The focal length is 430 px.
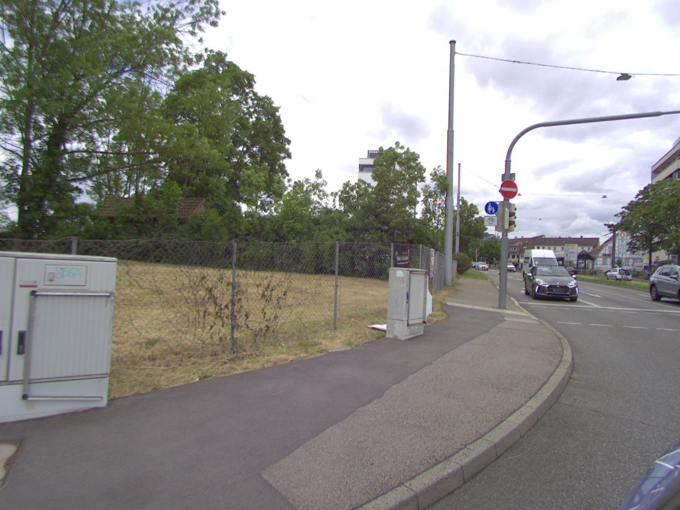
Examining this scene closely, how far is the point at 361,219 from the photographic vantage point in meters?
20.3

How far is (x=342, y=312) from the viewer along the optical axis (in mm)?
8705

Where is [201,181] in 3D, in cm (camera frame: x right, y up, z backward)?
(-918, 472, -2801)

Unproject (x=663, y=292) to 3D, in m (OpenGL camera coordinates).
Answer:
(14.85, -1.64, -20.08)

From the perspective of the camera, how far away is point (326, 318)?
797cm

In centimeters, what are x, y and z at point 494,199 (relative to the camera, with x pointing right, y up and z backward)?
(487, 170, -1362)

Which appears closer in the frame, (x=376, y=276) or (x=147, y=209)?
(x=376, y=276)

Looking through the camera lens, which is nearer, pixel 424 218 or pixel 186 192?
pixel 424 218

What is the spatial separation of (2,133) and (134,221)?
7.77 meters

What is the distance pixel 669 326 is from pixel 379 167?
13.3 meters

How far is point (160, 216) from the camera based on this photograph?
2269 cm

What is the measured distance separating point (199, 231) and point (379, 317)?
16.6 metres

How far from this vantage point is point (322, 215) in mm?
23309

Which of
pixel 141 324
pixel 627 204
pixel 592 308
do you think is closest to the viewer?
pixel 141 324

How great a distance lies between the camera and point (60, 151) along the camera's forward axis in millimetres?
17067

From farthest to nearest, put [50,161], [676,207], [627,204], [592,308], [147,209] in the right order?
[627,204] > [676,207] > [147,209] > [50,161] > [592,308]

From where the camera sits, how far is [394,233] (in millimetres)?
20274

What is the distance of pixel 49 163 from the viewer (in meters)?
16.8

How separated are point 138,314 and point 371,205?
1398cm

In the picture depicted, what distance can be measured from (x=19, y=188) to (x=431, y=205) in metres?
17.8

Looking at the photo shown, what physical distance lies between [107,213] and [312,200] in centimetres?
1339

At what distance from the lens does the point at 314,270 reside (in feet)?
66.4

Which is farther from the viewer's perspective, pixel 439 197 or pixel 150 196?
pixel 150 196
